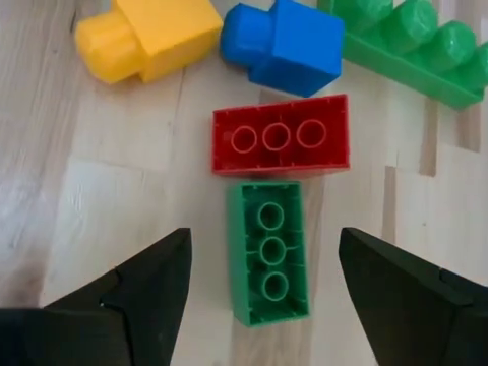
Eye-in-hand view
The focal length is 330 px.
<question>Please give distance of the yellow brick at (149, 40) from the small green brick at (268, 265). (in centimeters) Return JSON.</question>
<answer>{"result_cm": 11.1}</answer>
<question>Does the small green brick at (268, 265) have a width larger than 5 cm? Return JSON.</question>
<answer>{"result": false}</answer>
<question>I'd like the distance from the camera to the red brick at (282, 134). (in centimeters) Return JSON.</question>
<answer>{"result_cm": 15.6}</answer>
<question>Tell me how far it is between the long green brick at (417, 51) and the blue brick at (285, 44). (in centimeters) Return JSON.</question>
<answer>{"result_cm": 9.9}</answer>
<question>Tell me the actual length of the small green brick at (268, 265). (in centimeters) Return JSON.</question>
<answer>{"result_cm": 6.3}</answer>
